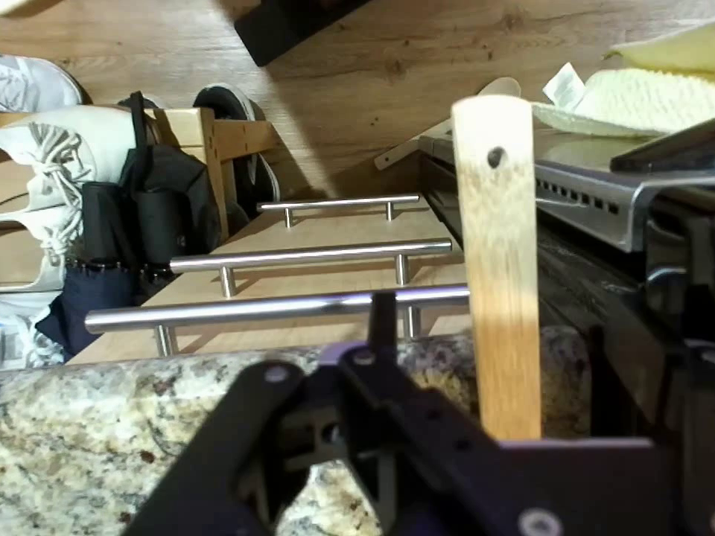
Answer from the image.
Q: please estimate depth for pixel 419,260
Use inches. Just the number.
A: 16.7
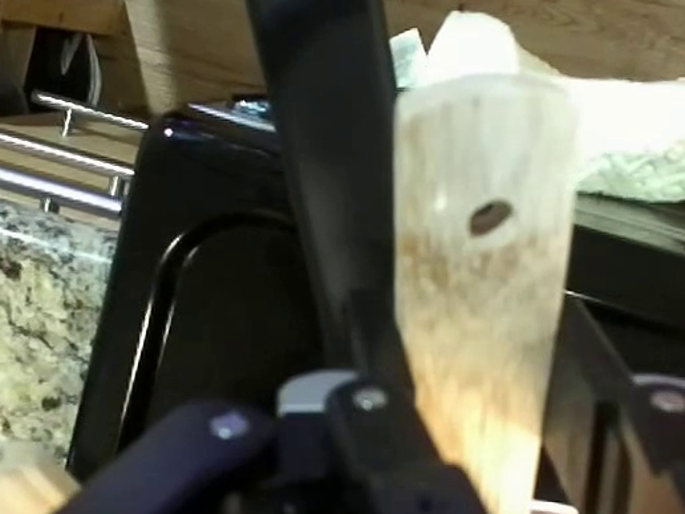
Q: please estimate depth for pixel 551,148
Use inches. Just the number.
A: 5.7
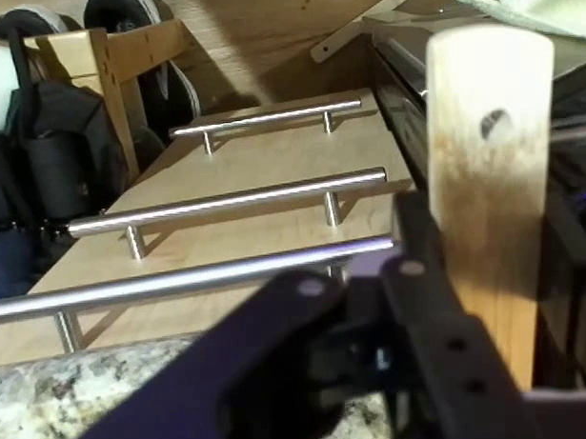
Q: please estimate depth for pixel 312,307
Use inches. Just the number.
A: 4.5
